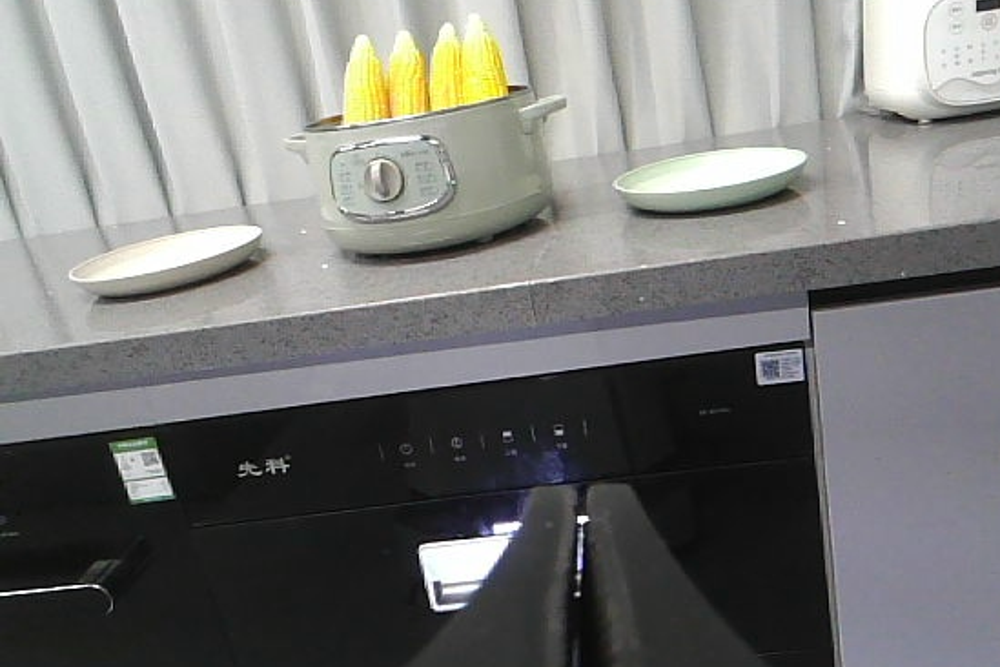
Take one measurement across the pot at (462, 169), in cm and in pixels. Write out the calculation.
Actual size ≈ 22.4 cm
Edge pixels: (319, 194), (543, 155)
Size in pixels = √((543 − 319)² + (194 − 155)²) = 227 px
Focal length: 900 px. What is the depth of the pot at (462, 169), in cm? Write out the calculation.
Depth = focal length × actual size / size in pixels = 900 × 22.4 / 227 = 88.8 cm
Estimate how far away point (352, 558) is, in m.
0.866
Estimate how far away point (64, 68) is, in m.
1.351
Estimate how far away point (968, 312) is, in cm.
74.1
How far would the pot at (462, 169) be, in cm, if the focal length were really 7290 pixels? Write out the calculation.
Depth = focal length × actual size / size in pixels = 7290 × 22.4 / 227 = 719.4 cm
